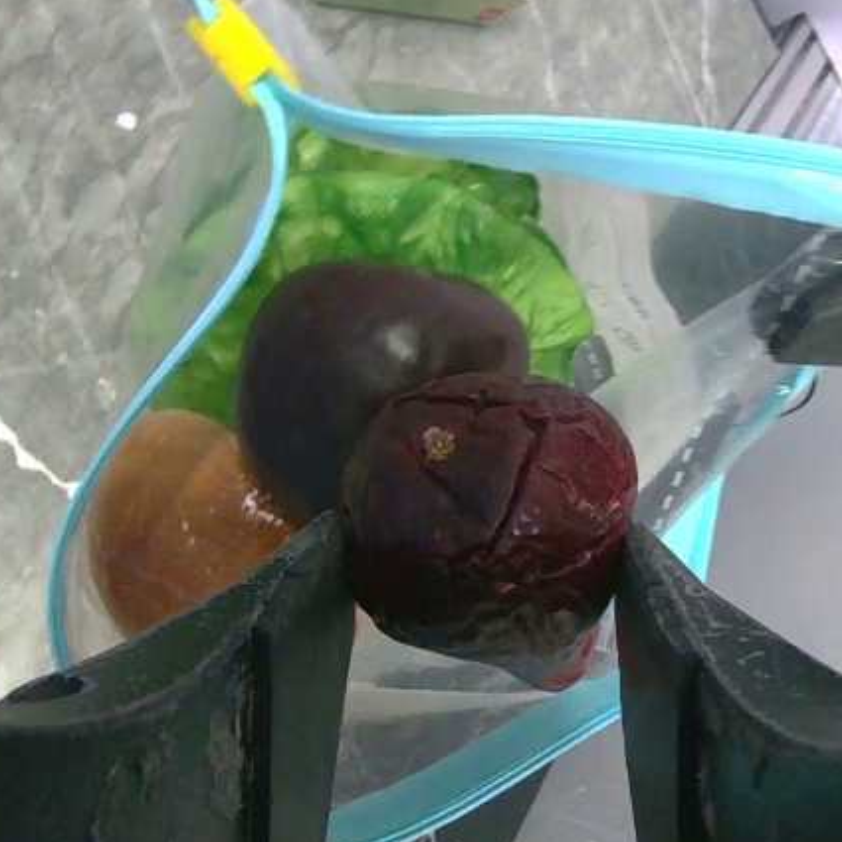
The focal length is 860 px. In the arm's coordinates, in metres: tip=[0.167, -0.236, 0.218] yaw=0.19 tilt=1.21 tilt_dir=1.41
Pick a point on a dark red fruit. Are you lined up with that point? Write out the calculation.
Dark red fruit: at (492, 494)
Going straight down, the gripper lands at: (110, 555)
Gap right in the picture ≈ -0.017 m (measured in the arm's xy plane; from this camera angle, the point appears right of the landing spot)
Gap up in the picture ≈ 0.003 m
Picture right, in the arm's axes = (cos(yaw), sin(yaw)) = (cos(0.19), sin(0.19)) = (0.982, 0.189)
Picture up, in the arm's axes = (-sin(yaw), cos(yaw)) = (-0.189, 0.982)
Move = gap right · picture right + gap up · picture up = -0.017 · (0.982, 0.189) + 0.003 · (-0.189, 0.982) = (-0.017, 0.000) m
New position = tip + move = (0.167, -0.236) + (-0.017, 0.000) = (0.150, -0.236) m
Length of the move = √((-0.017)² + 0.000²) = 0.017 m
Lined up (within 0.02 m)? 0.017 < 0.02, so yes
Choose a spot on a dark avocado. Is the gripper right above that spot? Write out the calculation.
Dark avocado: at (329, 345)
Going straight down, the gripper lands at: (110, 555)
Gap right in the picture ≈ -0.021 m (measured in the arm's xy plane; from this camera angle, the point appears right of the landing spot)
Gap up in the picture ≈ 0.033 m
Picture right, in the arm's axes = (cos(yaw), sin(yaw)) = (cos(0.19), sin(0.19)) = (0.982, 0.189)
Picture up, in the arm's axes = (-sin(yaw), cos(yaw)) = (-0.189, 0.982)
Move = gap right · picture right + gap up · picture up = -0.021 · (0.982, 0.189) + 0.033 · (-0.189, 0.982) = (-0.027, 0.028) m
New position = tip + move = (0.167, -0.236) + (-0.027, 0.028) = (0.140, -0.208) m
Length of the move = √((-0.027)² + 0.028²) = 0.039 m
Lined up (within 0.02 m)? 0.039 ≥ 0.02, so no
